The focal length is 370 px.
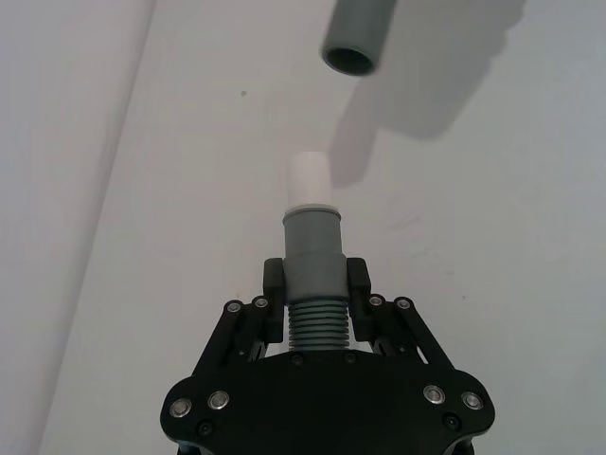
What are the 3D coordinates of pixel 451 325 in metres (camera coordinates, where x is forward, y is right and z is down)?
(0.165, 0.066, 0.043)

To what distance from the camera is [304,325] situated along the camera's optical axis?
0.445 feet

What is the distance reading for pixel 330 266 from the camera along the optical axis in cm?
14.0

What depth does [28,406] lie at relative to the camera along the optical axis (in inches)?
9.77

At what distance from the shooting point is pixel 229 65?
30.6 centimetres

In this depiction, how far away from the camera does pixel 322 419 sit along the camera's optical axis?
0.087m

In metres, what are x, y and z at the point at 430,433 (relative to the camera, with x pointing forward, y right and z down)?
(0.083, 0.029, 0.046)

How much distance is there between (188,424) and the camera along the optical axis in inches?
3.48

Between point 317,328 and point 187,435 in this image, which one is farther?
point 317,328

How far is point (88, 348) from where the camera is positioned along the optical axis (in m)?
0.245

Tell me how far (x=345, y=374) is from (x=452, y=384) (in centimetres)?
2.8

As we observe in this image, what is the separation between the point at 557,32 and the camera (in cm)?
20.3

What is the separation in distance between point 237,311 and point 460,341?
0.098 meters

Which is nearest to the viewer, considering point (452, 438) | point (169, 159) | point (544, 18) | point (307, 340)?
point (452, 438)

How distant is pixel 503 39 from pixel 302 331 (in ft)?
0.670

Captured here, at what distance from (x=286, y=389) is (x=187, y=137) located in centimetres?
24.1

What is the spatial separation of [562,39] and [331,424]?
23.0 centimetres

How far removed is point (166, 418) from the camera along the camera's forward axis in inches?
3.57

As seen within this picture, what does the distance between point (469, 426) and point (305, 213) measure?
8.7 cm

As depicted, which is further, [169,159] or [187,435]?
[169,159]

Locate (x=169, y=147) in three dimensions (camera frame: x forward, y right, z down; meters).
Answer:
(0.294, -0.105, -0.065)

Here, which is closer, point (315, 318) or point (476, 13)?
point (315, 318)

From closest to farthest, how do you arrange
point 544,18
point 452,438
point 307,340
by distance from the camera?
point 452,438, point 307,340, point 544,18
